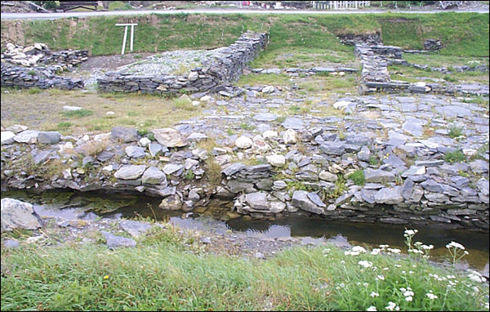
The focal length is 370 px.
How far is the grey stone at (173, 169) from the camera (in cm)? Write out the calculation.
Edges: (163, 171), (181, 164)
Actual size ~ 38.4 cm
Size in the image = sqrt((181 - 163)**2 + (171 - 164)**2) = 19 px
Depth = focal length * actual size / size in the image = 370 * 38.4 / 19 = 747.8 cm
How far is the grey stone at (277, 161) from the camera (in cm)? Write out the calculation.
Edges: (266, 159), (285, 159)
Actual size ~ 36.7 cm
Size in the image = 285 - 266 = 19 px
Depth = focal length * actual size / size in the image = 370 * 36.7 / 19 = 714.7 cm
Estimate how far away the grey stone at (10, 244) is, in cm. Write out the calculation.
Edges: (3, 243), (19, 243)
Actual size ~ 18.3 cm
Size in the image = 19 - 3 = 16 px
Depth = focal length * actual size / size in the image = 370 * 18.3 / 16 = 423.2 cm
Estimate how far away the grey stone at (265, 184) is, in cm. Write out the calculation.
Edges: (255, 184), (273, 184)
Actual size ~ 32.3 cm
Size in the image = 273 - 255 = 18 px
Depth = focal length * actual size / size in the image = 370 * 32.3 / 18 = 663.9 cm
